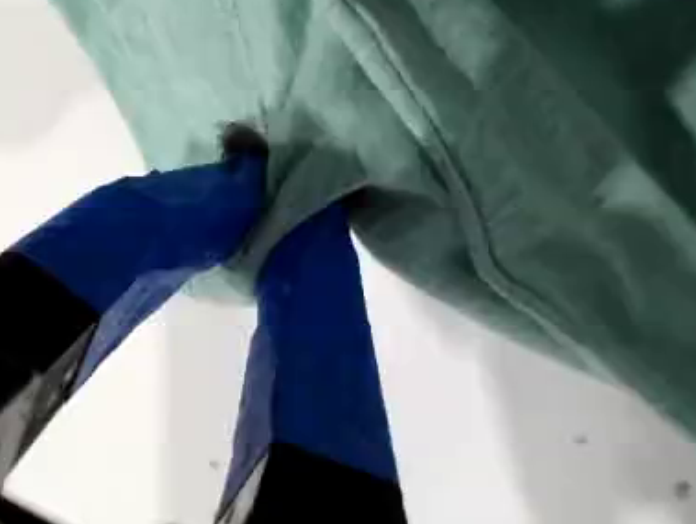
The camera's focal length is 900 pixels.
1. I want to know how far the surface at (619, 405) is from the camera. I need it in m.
0.234 metres.
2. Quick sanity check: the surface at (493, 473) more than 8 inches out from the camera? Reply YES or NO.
YES.
